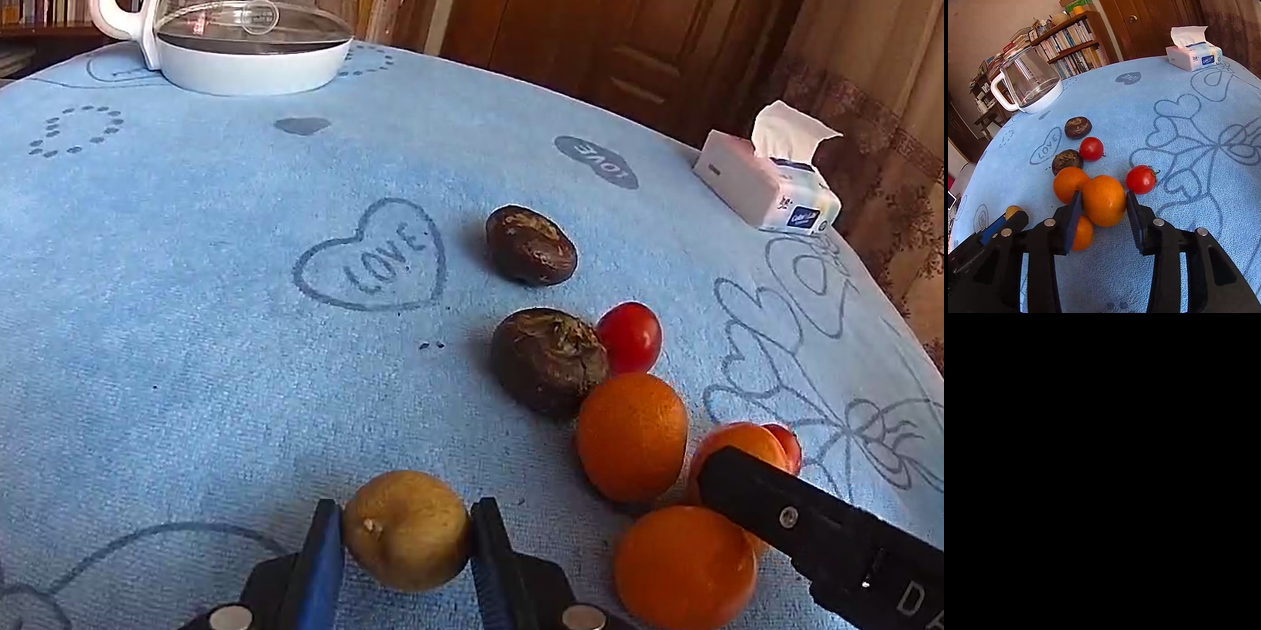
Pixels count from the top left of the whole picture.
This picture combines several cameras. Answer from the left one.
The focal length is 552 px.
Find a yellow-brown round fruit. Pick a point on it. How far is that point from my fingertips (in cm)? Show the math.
Where the fingertips would meet: pixel (405, 517), depth ~ 13.1 cm
Yellow-brown round fruit: pixel (407, 530), depth ~ 10.8 cm
Ahead = object depth - fingertip depth = 10.8 - 13.1 = -2.3 cm
Right of the fingertips ~ 0.0 cm
Down from the fingertips ~ -0.3 cm
Straight-line distance = sqrt(ahead**2 + right**2 + down**2) = sqrt((-2.3)**2 + 0.0**2 + (-0.3)**2) = 2.3 cm
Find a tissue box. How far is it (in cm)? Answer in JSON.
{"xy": [766, 185], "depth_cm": 35.1}
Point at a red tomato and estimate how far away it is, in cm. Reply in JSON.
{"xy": [630, 336], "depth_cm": 18.9}
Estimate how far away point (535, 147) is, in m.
0.350
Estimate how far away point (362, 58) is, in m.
0.407
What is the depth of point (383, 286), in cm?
20.9
